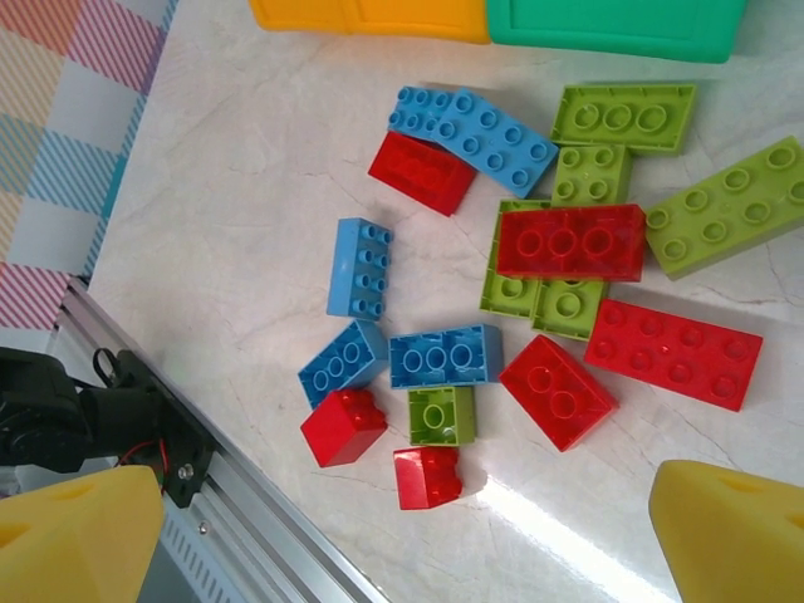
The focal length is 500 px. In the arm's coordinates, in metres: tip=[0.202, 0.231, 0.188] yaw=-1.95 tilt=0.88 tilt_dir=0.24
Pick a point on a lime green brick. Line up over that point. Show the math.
Lime green brick: at (749, 204)
Going straight down, the gripper lands at: (618, 441)
Gap right in the picture ~ 0.065 m
Gap up in the picture ~ 0.096 m
Picture right, in the arm's axes = (cos(yaw), sin(yaw)) = (cos(-1.95), sin(-1.95)) = (-0.370, -0.929)
Picture up, in the arm's axes = (-sin(yaw), cos(yaw)) = (0.929, -0.370)
Move = gap right * picture right + gap up * picture up = 0.065 * (-0.370, -0.929) + 0.096 * (0.929, -0.370) = (0.065, -0.096) m
New position = tip + move = (0.202, 0.231) + (0.065, -0.096) = (0.267, 0.135) m
Distance to move = sqrt(0.065**2 + (-0.096)**2) = 0.116 m
Already lined up (within 0.02 m)? 0.116 >= 0.02, so no
